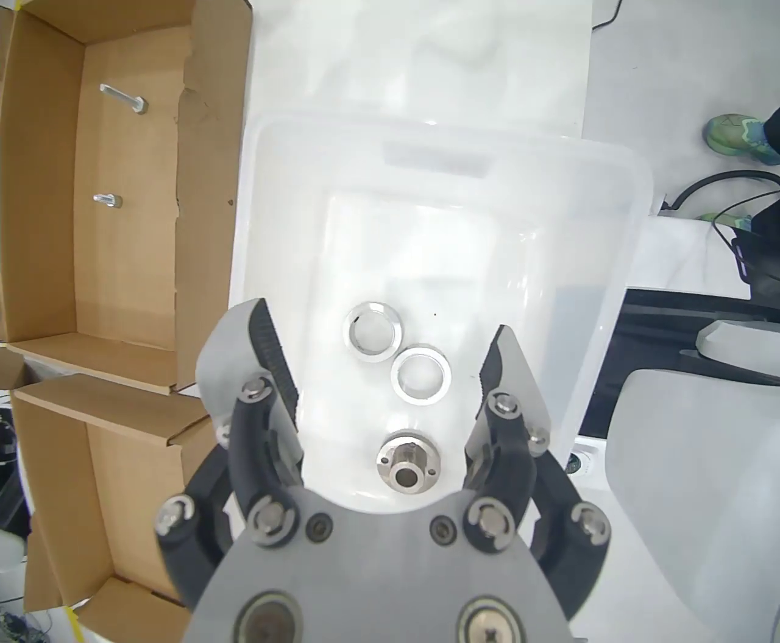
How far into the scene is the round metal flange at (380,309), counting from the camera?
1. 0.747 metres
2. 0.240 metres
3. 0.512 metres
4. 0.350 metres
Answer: 2.
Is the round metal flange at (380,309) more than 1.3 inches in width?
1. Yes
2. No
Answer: 1.
